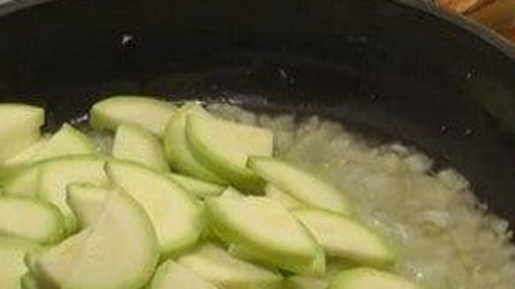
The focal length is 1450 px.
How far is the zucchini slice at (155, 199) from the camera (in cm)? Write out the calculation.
Endpoints: (113, 159), (181, 252)
Real size: about 5.4 cm
Size in the image = sqrt((181 - 113)^2 + (252 - 159)^2) = 115 px
Depth = focal length * real size / size in the image = 1450 * 5.4 / 115 = 68.1 cm
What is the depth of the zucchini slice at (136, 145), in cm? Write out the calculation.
Endpoints: (110, 151), (169, 167)
Real size: about 3.2 cm
Size in the image = sqrt((169 - 110)^2 + (167 - 151)^2) = 61 px
Depth = focal length * real size / size in the image = 1450 * 3.2 / 61 = 76.1 cm
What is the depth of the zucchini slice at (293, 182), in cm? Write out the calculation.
Endpoints: (248, 160), (352, 211)
Real size: about 5.8 cm
Size in the image = sqrt((352 - 248)^2 + (211 - 160)^2) = 116 px
Depth = focal length * real size / size in the image = 1450 * 5.8 / 116 = 72.5 cm
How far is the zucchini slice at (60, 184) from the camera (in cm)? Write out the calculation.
Endpoints: (36, 183), (105, 183)
Real size: about 3.4 cm
Size in the image = 105 - 36 = 69 px
Depth = focal length * real size / size in the image = 1450 * 3.4 / 69 = 71.4 cm
